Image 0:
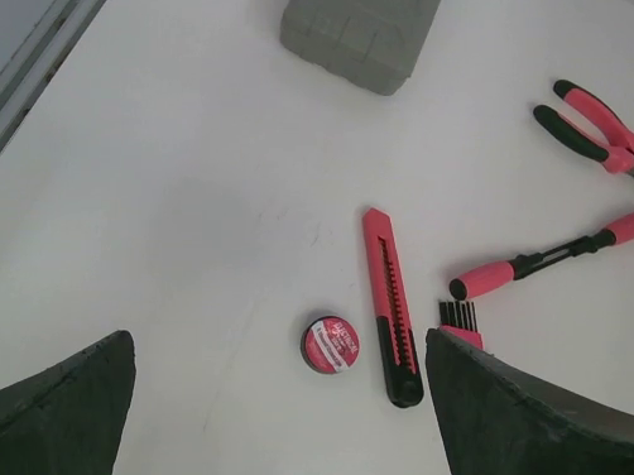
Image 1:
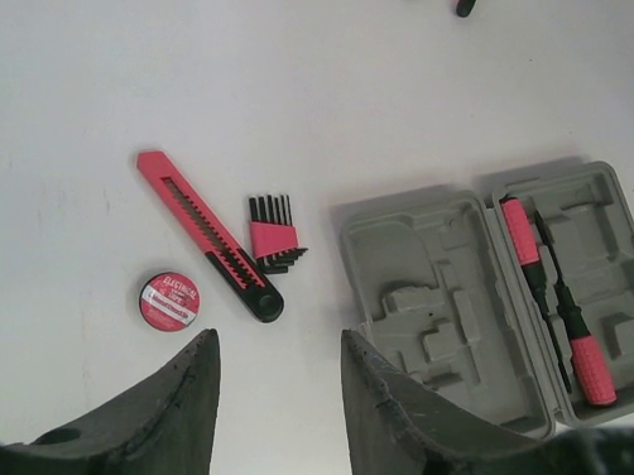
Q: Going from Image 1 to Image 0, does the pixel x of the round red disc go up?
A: yes
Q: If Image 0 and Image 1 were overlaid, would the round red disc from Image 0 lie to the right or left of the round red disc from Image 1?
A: right
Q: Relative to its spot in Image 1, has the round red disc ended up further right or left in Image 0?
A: right
